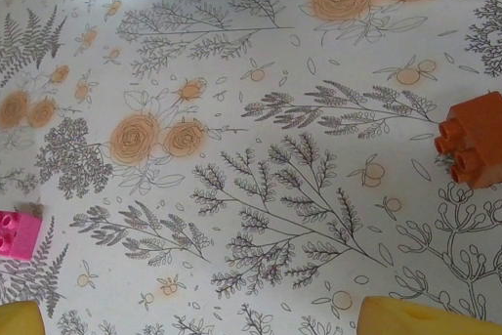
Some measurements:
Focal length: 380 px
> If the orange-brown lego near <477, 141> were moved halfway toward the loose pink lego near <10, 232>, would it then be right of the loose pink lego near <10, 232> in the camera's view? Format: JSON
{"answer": "yes"}
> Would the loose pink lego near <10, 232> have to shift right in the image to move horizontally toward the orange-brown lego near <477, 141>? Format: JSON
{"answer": "yes"}
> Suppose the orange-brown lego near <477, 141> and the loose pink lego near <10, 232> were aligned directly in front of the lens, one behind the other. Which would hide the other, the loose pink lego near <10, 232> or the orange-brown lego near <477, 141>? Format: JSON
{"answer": "the orange-brown lego"}
